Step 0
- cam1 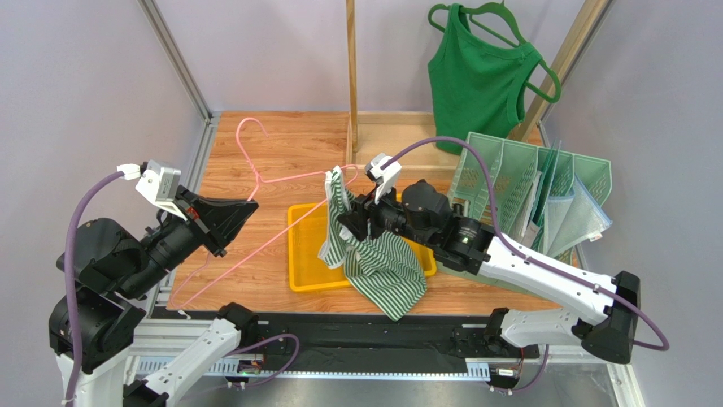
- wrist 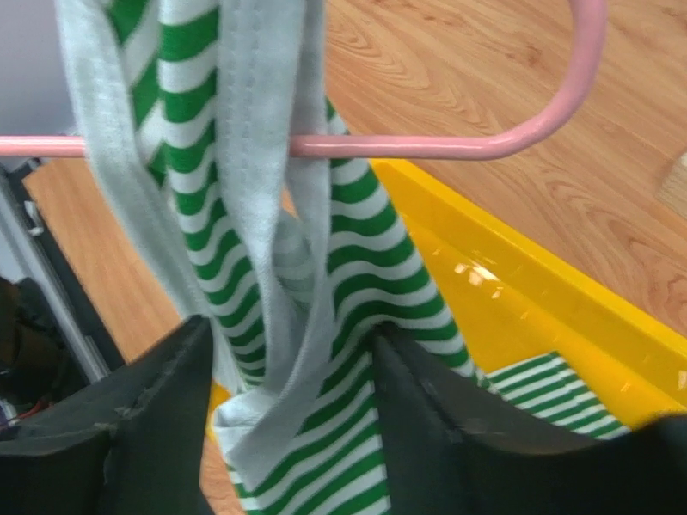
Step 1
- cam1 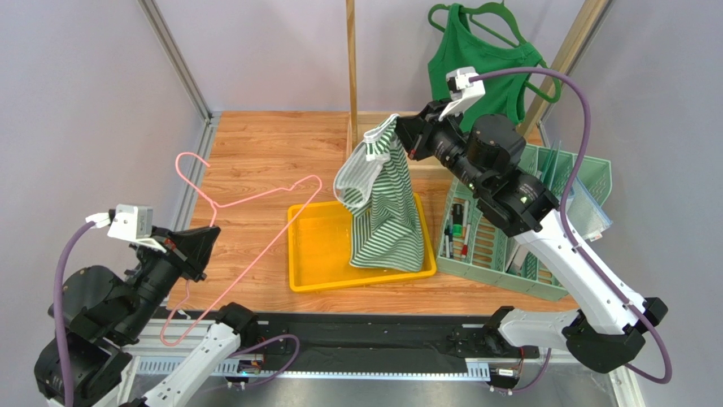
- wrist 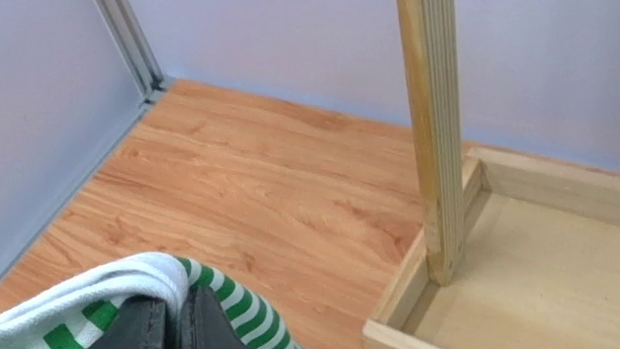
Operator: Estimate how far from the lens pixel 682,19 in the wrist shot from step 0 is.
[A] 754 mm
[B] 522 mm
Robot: B
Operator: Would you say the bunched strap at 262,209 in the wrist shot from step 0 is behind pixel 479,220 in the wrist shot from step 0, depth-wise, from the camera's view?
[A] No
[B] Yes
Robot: A
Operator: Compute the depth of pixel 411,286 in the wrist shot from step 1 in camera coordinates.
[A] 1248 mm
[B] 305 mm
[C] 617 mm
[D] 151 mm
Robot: C
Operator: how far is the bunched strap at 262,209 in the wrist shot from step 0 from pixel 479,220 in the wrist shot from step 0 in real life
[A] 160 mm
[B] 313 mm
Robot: B
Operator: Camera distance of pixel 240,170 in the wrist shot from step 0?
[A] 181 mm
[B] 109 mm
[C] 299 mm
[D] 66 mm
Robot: B
